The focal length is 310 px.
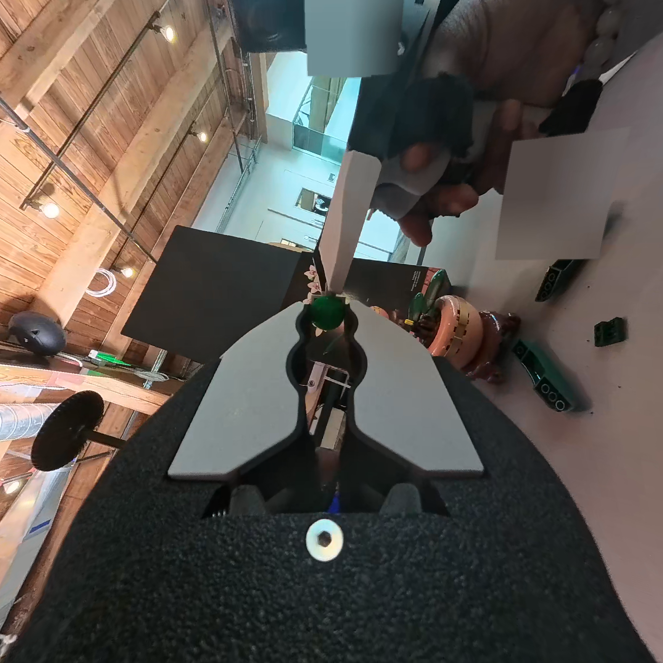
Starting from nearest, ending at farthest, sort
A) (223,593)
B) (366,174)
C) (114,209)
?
(223,593) → (366,174) → (114,209)

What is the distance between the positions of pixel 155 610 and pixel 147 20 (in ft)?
15.190

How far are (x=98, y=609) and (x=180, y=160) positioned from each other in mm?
5309

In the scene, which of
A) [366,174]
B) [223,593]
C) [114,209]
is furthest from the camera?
[114,209]

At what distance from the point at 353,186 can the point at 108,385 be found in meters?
3.331

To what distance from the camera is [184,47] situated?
11.620 ft

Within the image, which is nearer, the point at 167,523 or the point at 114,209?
the point at 167,523

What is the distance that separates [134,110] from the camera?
10.475ft

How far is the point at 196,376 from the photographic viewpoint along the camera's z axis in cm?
8.8

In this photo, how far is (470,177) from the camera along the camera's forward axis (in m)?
0.166

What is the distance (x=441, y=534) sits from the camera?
51 millimetres

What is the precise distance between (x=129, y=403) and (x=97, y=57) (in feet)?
10.027

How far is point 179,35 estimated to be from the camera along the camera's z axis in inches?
134.02

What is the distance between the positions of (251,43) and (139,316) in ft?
2.082

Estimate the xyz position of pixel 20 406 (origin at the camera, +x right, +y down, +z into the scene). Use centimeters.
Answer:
(-229.3, 55.2, 222.2)

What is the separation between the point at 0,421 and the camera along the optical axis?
6.574 feet

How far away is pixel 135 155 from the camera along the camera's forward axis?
327.4cm

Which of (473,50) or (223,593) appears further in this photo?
(473,50)

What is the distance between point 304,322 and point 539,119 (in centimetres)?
15.1

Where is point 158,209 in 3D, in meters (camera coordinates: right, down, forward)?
(-2.400, -1.687, 4.178)

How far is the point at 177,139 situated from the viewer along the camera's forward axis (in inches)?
157.55

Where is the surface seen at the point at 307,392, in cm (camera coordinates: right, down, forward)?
(-4.4, 11.2, 56.6)

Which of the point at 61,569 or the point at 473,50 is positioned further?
the point at 473,50
